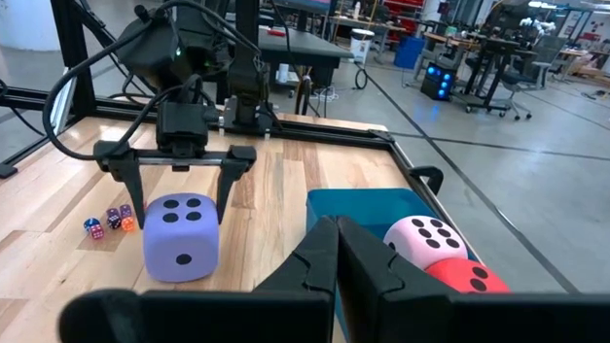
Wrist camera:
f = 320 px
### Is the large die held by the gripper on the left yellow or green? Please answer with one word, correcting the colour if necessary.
Purple

### is pixel 282,189 further away than 100 centimetres from cam
Return a boolean.
false

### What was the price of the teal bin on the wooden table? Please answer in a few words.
The photo cannot tell.

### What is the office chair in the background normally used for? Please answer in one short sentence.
It is normally used for sitting at a desk.

